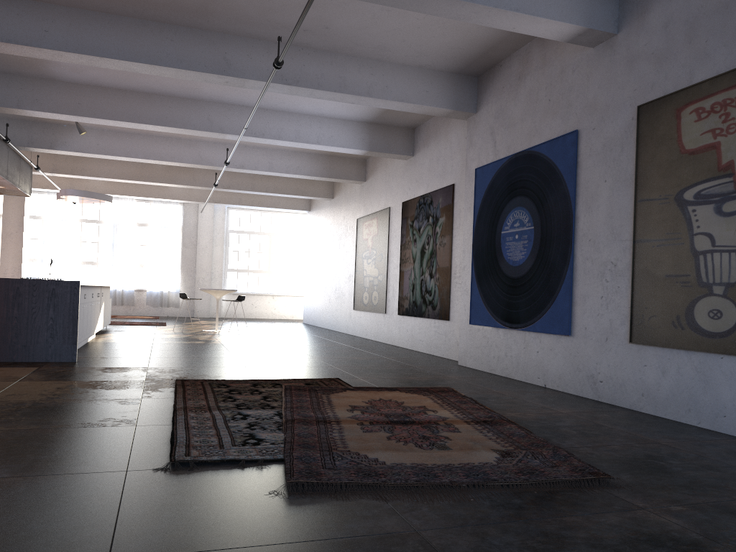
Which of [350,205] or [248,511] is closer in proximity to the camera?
[248,511]

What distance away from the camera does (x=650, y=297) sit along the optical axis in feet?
17.9

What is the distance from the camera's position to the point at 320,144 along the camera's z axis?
1092 cm

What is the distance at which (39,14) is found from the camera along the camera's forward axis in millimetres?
6911

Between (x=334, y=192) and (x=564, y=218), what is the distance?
10.9 m

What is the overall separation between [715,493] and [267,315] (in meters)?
19.9

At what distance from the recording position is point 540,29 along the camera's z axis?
19.6 feet

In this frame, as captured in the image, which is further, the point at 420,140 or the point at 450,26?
the point at 420,140

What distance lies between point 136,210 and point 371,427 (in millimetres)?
18633

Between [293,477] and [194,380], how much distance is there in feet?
11.6

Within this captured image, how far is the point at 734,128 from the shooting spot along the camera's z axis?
469 centimetres

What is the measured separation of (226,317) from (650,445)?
1895 centimetres

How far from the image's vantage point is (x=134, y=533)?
2.35m

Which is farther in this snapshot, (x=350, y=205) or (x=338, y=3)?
(x=350, y=205)

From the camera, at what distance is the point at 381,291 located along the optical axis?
1289 cm

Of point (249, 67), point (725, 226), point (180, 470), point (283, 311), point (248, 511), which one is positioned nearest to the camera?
point (248, 511)

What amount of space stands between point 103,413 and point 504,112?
5777mm

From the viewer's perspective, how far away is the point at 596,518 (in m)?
2.71

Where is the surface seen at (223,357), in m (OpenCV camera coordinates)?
(-2.33, 0.92, 8.68)

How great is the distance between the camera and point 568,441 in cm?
420

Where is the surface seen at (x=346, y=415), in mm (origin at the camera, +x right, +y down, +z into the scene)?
(-355, 921, 4682)

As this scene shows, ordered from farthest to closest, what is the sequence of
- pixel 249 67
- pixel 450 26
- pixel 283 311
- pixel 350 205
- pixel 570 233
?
pixel 283 311, pixel 350 205, pixel 249 67, pixel 450 26, pixel 570 233

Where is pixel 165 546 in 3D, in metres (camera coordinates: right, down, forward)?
(-0.81, 0.90, 2.24)
